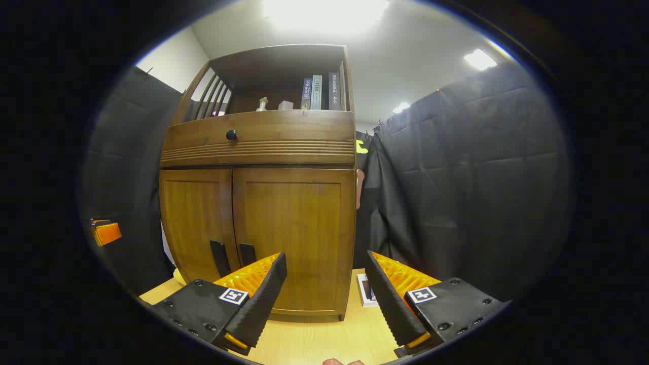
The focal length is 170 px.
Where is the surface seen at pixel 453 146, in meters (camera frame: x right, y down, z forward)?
(0.712, -0.254, 0.679)

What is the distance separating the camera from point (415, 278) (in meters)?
0.08

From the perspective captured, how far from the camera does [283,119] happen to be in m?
0.33

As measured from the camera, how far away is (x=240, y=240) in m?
0.32

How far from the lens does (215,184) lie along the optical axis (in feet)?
1.01

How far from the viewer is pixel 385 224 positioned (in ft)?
4.08

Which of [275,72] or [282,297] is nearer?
[282,297]

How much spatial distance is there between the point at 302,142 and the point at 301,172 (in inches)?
2.86

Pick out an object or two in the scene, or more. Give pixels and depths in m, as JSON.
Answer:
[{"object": "handles", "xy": [247, 253], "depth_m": 0.306}, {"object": "small card", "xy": [366, 290], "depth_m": 0.582}, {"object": "small bottle", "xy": [262, 104], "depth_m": 0.541}, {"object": "brown wooden shoe cabinet", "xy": [258, 152], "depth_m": 0.321}, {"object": "round dark knob", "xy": [231, 134], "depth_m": 0.301}]

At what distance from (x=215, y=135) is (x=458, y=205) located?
1048 millimetres

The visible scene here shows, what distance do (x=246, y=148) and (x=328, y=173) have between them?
192mm

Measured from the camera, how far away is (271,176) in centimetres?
32.4

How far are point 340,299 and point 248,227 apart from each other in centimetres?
32.7

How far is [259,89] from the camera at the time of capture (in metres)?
0.61

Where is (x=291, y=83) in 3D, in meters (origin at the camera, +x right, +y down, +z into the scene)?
(-0.157, -0.535, 0.600)

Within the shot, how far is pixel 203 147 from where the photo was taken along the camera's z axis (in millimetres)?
304

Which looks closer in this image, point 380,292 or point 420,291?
point 420,291
